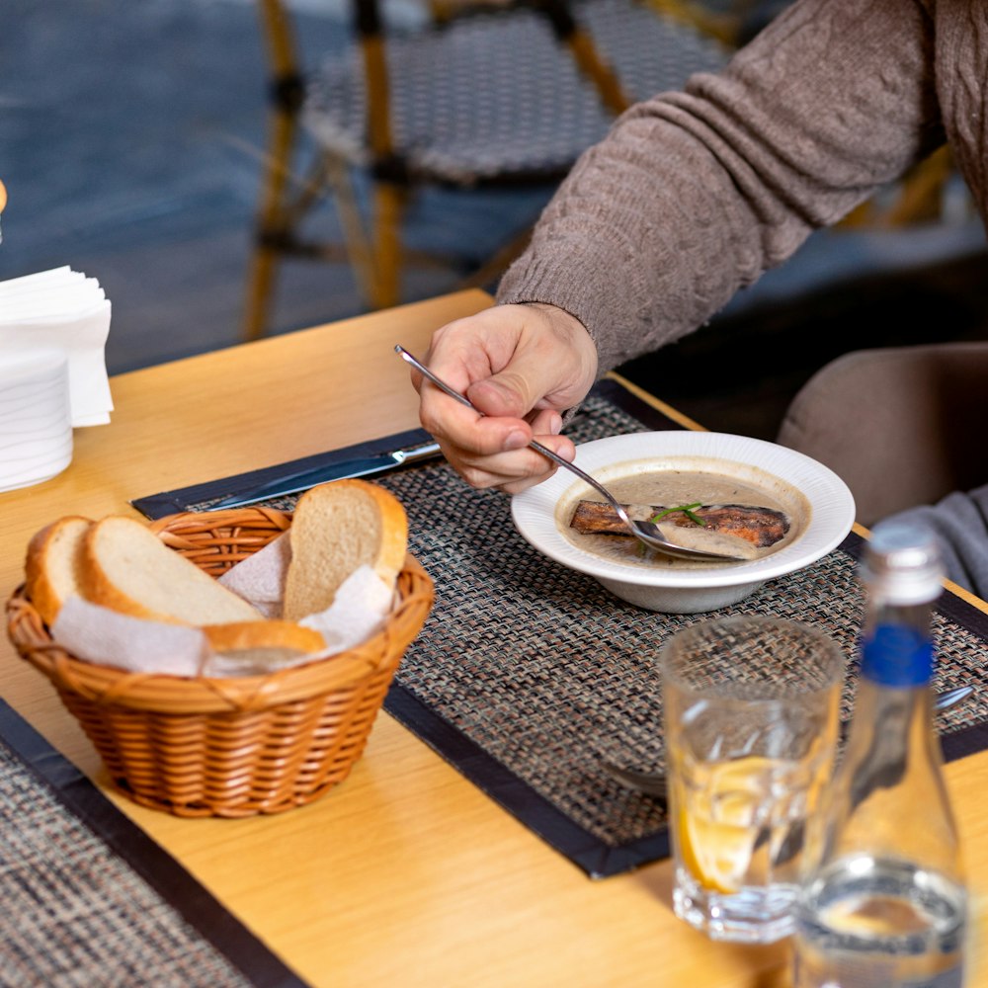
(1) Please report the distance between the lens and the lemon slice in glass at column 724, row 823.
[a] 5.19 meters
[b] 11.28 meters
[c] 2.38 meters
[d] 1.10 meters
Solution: d
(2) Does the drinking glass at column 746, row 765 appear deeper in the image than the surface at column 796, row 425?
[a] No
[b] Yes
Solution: a
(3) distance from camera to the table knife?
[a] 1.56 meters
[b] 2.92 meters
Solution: a
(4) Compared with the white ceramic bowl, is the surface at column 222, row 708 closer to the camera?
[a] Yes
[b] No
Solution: a
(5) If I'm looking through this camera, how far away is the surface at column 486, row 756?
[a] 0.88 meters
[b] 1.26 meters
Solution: b
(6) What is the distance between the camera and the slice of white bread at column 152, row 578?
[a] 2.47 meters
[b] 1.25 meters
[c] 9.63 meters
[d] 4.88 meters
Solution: b
